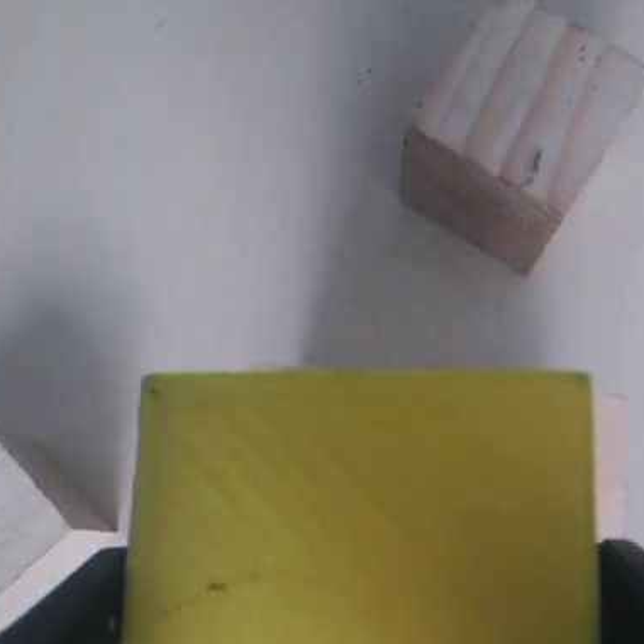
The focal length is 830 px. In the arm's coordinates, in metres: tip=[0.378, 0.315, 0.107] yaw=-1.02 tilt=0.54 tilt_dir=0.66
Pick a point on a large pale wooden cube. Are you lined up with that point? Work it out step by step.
Large pale wooden cube: pixel (521, 117)
Spot straight below the gripper: (366, 607)
Offset right in the image ≈ 0.038 m
Offset up in the image ≈ 0.121 m
Image right, in the arm's axes = (cos(yaw), sin(yaw)) = (cos(-1.02), sin(-1.02)) = (0.523, -0.852)
Image up, in the arm's axes = (-sin(yaw), cos(yaw)) = (0.852, 0.523)
Move = offset right * image right + offset up * image up = 0.038 * (0.523, -0.852) + 0.121 * (0.852, 0.523) = (0.123, 0.031) m
Target = tip + move = (0.378, 0.315) + (0.123, 0.031) = (0.501, 0.346) m
Length of the move = sqrt(0.123^2 + 0.031^2) = 0.127 m
Lined up (within 0.02 m)? 0.127 >= 0.02, so no
